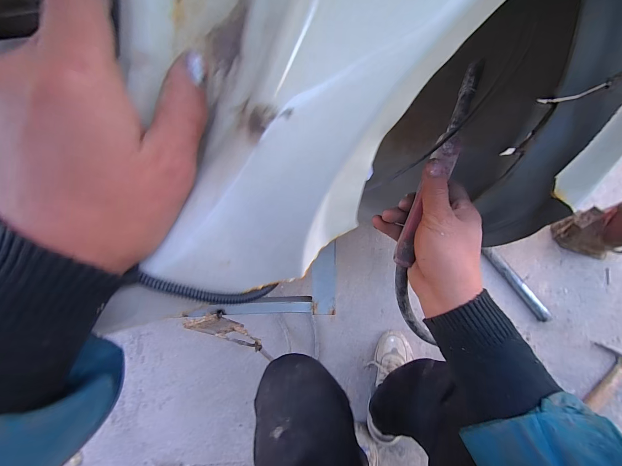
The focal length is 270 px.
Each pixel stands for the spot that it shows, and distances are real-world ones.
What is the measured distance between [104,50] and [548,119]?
55.4 centimetres

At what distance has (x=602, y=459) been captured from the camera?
0.645ft

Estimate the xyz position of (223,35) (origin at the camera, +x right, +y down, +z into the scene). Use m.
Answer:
(-0.050, -0.113, 0.157)

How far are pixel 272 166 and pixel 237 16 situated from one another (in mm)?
97

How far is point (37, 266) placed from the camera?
0.12 m

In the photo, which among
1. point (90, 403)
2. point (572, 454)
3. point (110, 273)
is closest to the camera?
point (110, 273)

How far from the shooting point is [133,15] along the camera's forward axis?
14.6cm

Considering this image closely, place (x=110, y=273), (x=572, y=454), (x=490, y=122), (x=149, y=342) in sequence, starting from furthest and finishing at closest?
(x=149, y=342) → (x=490, y=122) → (x=572, y=454) → (x=110, y=273)

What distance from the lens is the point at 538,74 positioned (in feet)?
1.30

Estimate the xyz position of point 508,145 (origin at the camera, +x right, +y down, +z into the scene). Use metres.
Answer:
(0.338, -0.150, 0.467)

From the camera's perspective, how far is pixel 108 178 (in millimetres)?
122

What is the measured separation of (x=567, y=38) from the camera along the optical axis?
0.37 meters

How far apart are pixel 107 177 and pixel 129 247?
3.8cm

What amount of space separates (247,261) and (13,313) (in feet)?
0.35

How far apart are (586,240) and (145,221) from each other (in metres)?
1.05

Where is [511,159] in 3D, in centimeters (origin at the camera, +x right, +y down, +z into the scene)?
(35.3, -12.8, 47.9)

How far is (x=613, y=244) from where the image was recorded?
71.5cm

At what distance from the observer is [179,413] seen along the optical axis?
2.734ft

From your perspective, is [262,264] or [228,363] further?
[228,363]

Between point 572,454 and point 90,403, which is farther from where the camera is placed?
point 572,454

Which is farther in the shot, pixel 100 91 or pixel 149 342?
pixel 149 342

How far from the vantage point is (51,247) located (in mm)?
122

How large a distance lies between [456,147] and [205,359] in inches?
35.54
